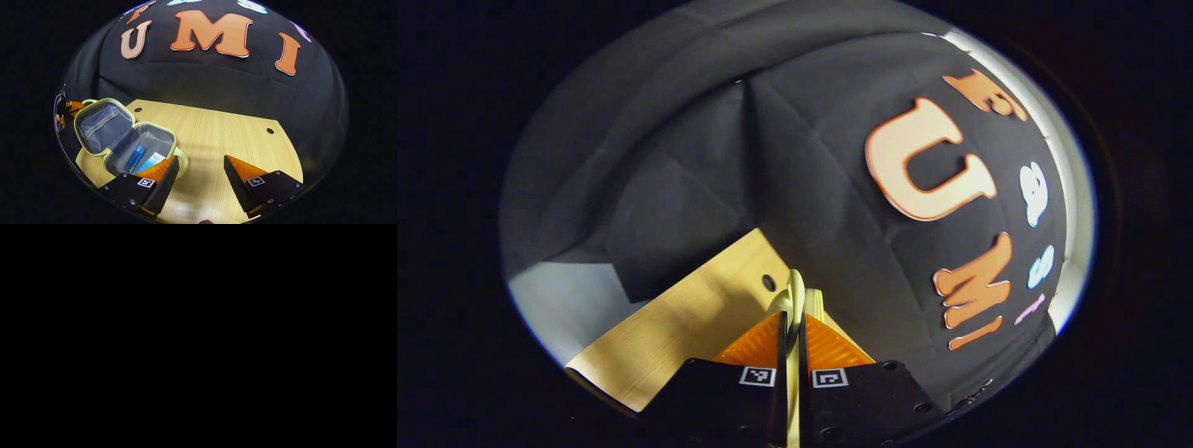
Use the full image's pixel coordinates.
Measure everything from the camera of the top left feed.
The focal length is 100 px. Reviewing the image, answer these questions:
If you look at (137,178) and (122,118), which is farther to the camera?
(122,118)

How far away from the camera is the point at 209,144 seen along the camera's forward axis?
39.6 centimetres

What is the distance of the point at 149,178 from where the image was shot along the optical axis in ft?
0.258

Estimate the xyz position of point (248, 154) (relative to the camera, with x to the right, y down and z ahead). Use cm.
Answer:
(20.1, 18.5, 35.5)

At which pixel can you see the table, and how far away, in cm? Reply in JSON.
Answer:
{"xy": [223, 137], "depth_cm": 43.7}

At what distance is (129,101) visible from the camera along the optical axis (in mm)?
651

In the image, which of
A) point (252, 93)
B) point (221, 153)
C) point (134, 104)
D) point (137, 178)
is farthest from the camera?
point (134, 104)

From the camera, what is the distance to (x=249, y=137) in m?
0.435

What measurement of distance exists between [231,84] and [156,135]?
17.24 inches

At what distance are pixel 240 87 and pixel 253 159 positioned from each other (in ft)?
1.261

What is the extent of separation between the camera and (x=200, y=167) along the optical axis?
0.302 meters

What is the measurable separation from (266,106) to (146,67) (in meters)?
0.742

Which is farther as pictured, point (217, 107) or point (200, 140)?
point (217, 107)

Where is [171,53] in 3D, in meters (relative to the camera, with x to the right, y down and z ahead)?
(-0.138, -0.336, 0.383)

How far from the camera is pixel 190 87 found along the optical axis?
517 mm

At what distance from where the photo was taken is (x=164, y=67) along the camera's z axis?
0.442 meters

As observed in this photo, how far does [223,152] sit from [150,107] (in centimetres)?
52.7

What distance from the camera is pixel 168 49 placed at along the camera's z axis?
36.9cm
